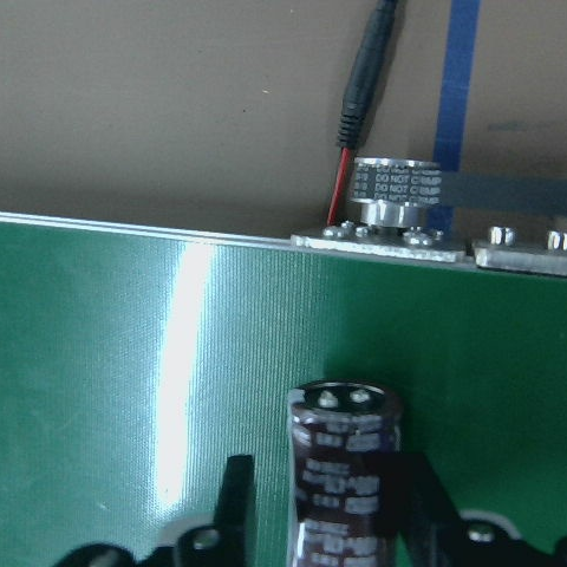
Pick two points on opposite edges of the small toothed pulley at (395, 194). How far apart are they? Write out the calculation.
True size: about 2.1 cm
Edges: (393, 227), (398, 160)
Size in the image = sqrt((398 - 393)^2 + (227 - 160)^2) = 67 px
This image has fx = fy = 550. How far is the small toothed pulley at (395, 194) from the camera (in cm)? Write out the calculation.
Depth = focal length * true size / size in the image = 550 * 2.1 / 67 = 17.2 cm
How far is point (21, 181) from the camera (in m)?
0.257
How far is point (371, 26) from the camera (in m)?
0.200
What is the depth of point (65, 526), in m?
0.196
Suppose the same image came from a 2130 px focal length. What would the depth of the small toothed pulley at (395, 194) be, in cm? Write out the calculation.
Depth = focal length * true size / size in the image = 2130 * 2.1 / 67 = 66.8 cm
